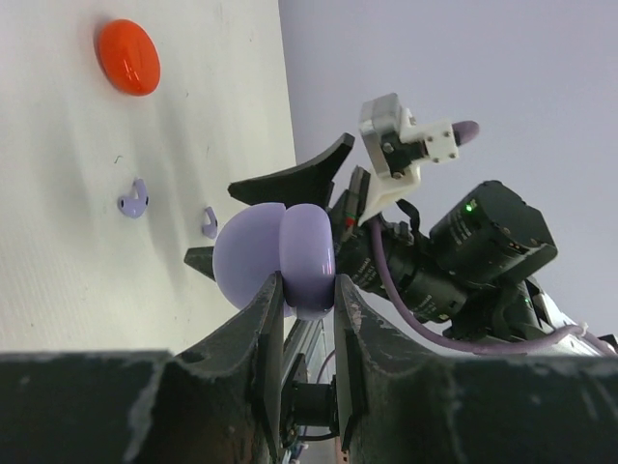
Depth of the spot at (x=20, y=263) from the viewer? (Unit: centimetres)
about 18.6cm

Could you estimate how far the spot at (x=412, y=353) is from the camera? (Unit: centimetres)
about 7.5cm

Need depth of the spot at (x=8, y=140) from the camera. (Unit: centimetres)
about 18.4cm

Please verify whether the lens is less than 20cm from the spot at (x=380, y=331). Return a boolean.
true

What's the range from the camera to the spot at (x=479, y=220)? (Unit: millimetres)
about 238mm

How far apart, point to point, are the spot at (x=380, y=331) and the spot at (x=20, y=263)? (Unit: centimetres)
about 19.0cm

